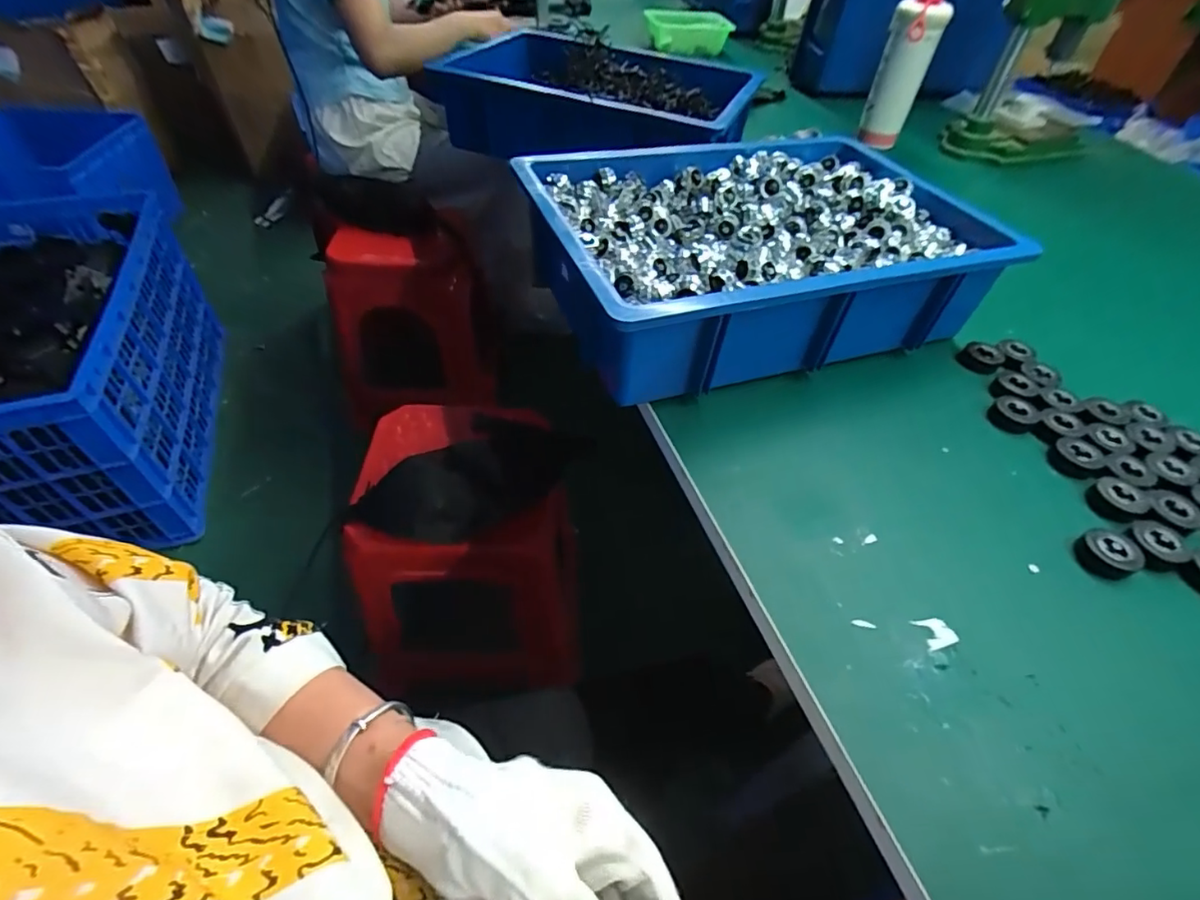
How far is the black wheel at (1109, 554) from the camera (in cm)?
41.9
